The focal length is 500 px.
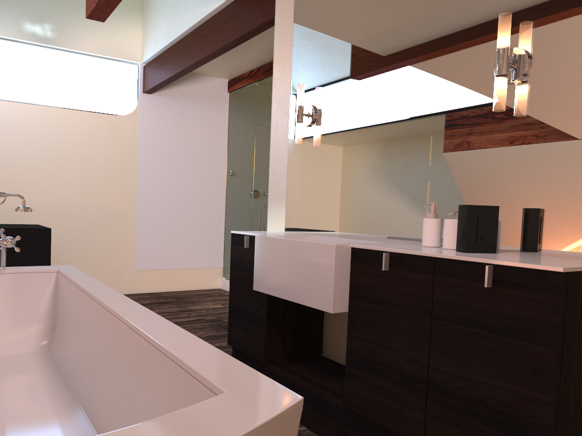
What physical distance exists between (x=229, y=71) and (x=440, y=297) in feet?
15.5

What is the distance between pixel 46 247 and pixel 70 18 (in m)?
2.54

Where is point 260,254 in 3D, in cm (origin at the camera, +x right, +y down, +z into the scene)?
(-14, 8, 238)

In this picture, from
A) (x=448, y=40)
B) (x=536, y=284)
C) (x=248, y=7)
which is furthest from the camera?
(x=248, y=7)

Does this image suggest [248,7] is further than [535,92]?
Yes

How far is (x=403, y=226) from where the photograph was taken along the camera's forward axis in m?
2.22

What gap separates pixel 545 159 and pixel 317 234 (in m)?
1.30

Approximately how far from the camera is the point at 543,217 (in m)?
1.69

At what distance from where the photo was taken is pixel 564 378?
132 cm

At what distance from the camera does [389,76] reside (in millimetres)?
2313

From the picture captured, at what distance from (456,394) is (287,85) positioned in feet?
6.97

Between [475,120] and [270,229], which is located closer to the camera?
[475,120]

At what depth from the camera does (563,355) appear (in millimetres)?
1304

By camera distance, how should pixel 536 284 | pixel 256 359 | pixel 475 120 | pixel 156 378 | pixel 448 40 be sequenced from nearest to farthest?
pixel 156 378, pixel 536 284, pixel 475 120, pixel 448 40, pixel 256 359

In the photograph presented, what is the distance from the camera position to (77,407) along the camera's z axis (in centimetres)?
169

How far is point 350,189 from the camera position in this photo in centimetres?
252

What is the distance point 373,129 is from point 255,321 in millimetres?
1127

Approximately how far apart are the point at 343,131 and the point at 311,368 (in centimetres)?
120

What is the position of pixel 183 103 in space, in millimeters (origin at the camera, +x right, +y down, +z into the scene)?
(-1222, -1536, 5744)

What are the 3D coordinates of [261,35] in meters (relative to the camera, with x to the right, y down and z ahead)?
(-0.26, -1.82, 4.51)

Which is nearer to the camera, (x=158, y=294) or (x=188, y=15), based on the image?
(x=188, y=15)

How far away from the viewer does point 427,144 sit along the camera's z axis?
6.92 ft

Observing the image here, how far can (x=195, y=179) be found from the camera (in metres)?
5.86
